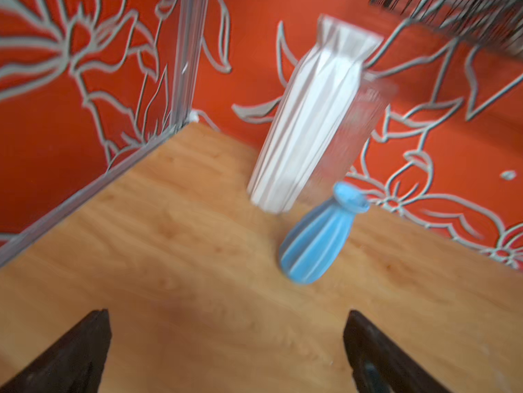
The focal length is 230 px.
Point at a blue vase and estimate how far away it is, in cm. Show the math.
Pixel: (314, 241)
Endpoints: (288, 276), (357, 188)
Apparent size = sqrt((357 - 288)^2 + (276 - 188)^2) = 112 px
True size ≈ 12.4 cm
Depth = focal length * true size / apparent size = 230 * 12.4 / 112 = 25.5 cm
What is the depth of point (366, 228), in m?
0.407
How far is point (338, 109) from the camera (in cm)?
26.9
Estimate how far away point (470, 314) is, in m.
0.326
